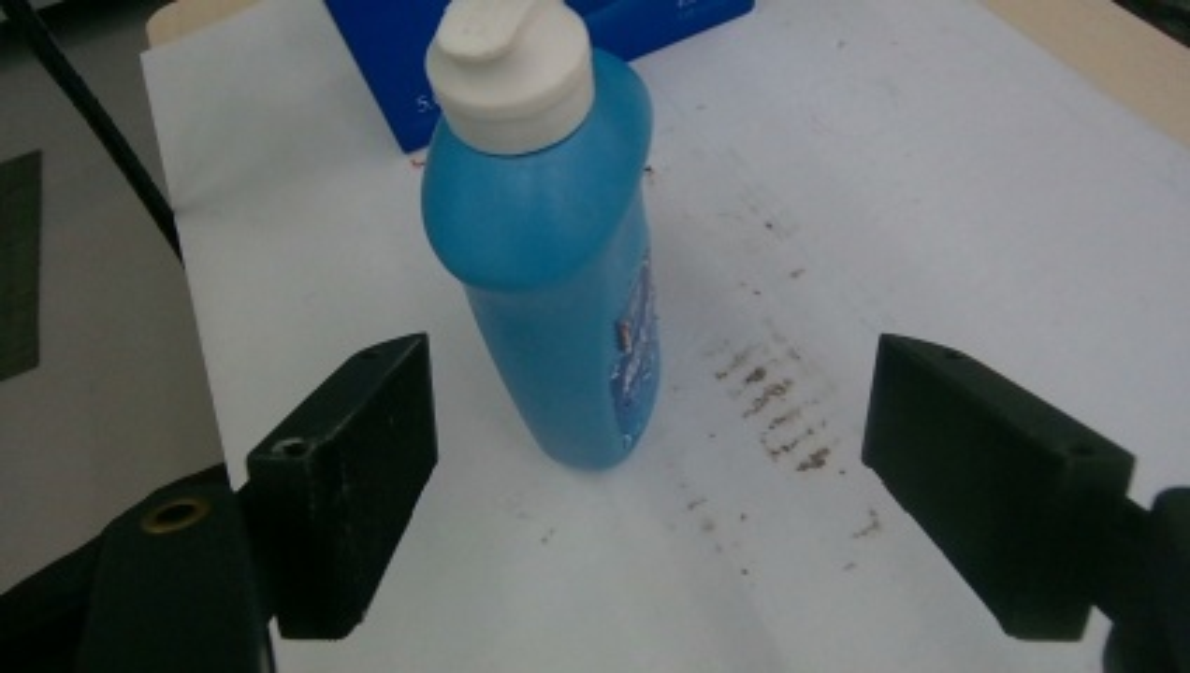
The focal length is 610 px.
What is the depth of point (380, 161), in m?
0.367
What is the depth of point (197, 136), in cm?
39.4
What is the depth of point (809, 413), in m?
0.270
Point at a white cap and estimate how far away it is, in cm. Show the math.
Position in the image: (509, 49)
Edge pixels: (430, 77), (590, 77)
Size in pixels = 590 - 430 = 160 px
Real size ≈ 3.0 cm
Distance from the camera = focal length × real size / size in pixels = 610 × 3.0 / 160 = 11.4 cm
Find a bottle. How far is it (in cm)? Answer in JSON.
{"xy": [540, 147], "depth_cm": 12.1}
